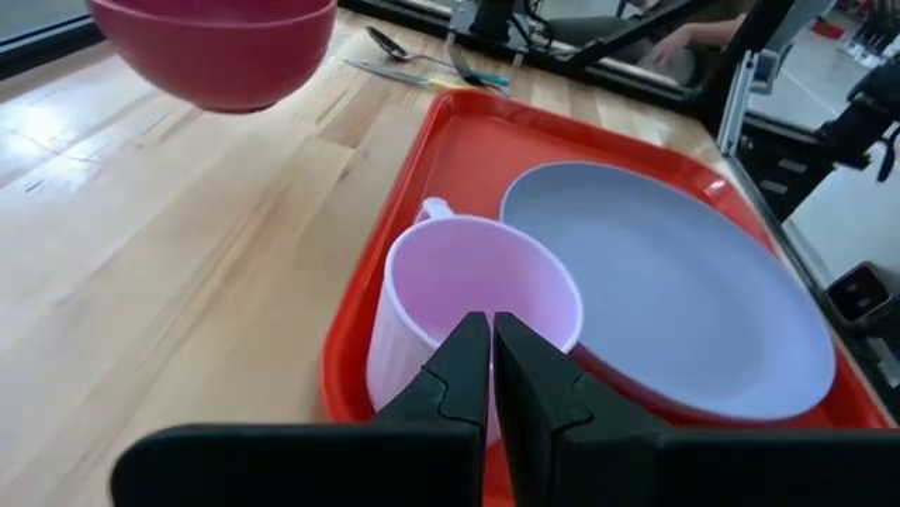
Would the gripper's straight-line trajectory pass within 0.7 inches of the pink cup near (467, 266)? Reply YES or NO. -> NO
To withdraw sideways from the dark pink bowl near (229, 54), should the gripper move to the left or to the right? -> right
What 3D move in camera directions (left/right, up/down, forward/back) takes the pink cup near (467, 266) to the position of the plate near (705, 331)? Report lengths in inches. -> right: 7.1 inches, down: 2.0 inches, forward: 4.0 inches
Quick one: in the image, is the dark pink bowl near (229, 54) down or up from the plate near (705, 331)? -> up
